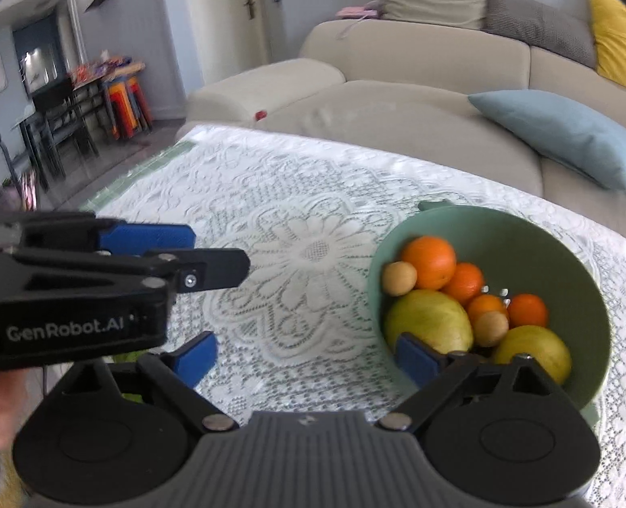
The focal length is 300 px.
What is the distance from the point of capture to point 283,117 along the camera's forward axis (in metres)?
0.737

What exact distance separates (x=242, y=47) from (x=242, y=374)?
3.015 m

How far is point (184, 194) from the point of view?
47.2cm

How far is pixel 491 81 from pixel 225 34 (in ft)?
7.684

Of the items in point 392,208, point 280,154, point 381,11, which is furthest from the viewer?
point 381,11

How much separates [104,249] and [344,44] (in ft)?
4.340

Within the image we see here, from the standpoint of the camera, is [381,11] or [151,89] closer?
[381,11]

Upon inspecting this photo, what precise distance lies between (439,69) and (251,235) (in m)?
1.039

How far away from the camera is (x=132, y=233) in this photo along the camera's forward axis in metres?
0.140

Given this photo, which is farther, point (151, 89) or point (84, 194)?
point (151, 89)

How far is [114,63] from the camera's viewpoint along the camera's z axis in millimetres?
1768

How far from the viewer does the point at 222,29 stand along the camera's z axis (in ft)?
6.728

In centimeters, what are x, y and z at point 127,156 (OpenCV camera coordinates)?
(-149.7, -80.6, 203.2)

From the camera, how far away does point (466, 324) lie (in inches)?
7.53

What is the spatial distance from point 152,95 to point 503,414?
2.993m

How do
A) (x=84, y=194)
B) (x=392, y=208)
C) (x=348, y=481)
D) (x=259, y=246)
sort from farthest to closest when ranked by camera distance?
1. (x=84, y=194)
2. (x=392, y=208)
3. (x=259, y=246)
4. (x=348, y=481)

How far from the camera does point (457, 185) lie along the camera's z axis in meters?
0.422

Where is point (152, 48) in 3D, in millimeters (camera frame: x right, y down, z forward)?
(-1317, -1725, 1811)

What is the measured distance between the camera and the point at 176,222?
414 mm

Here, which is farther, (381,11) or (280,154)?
(381,11)

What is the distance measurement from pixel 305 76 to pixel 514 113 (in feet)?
2.483

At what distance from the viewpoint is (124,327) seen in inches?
2.47

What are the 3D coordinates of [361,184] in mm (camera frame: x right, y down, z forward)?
(72, -104, 439)
